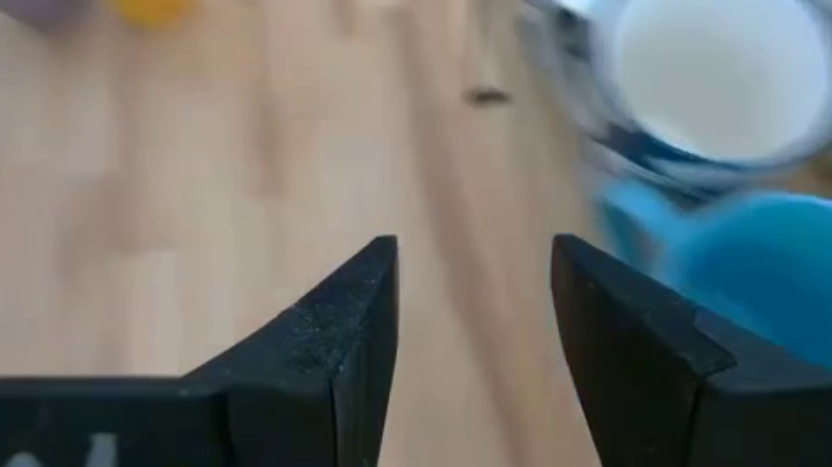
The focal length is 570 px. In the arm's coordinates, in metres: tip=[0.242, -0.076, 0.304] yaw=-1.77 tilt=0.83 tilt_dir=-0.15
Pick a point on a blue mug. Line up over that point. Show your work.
Blue mug: pixel (822, 286)
Where the gripper would land: (464, 391)
Gap right in the image ≈ 0.131 m
Gap up in the image ≈ 0.019 m
Image right, in the arm's axes = (cos(yaw), sin(yaw)) = (cos(-1.77), sin(-1.77)) = (-0.198, -0.980)
Image up, in the arm's axes = (-sin(yaw), cos(yaw)) = (0.980, -0.198)
Move = gap right × image right + gap up × image up = 0.131 × (-0.198, -0.980) + 0.019 × (0.980, -0.198) = (-0.007, -0.132) m
Goal = tip + move = (0.242, -0.076) + (-0.007, -0.132) = (0.235, -0.208) m
Length of the move = √((-0.007)² + (-0.132)²) = 0.132 m
Lined up to begin with (within 0.02 m)? 0.132 ≥ 0.02, so no
